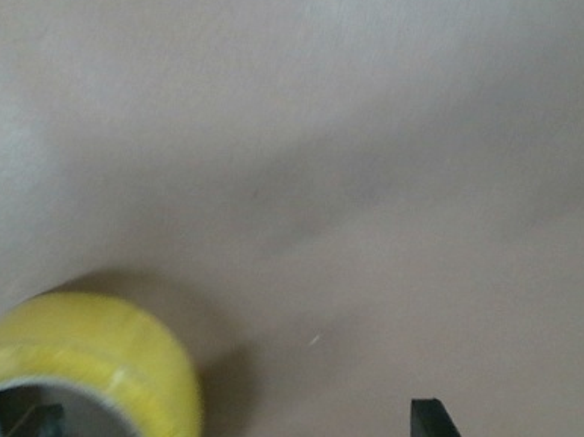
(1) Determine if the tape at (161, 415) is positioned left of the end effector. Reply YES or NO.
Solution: YES.
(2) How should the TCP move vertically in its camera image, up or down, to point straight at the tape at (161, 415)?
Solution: down
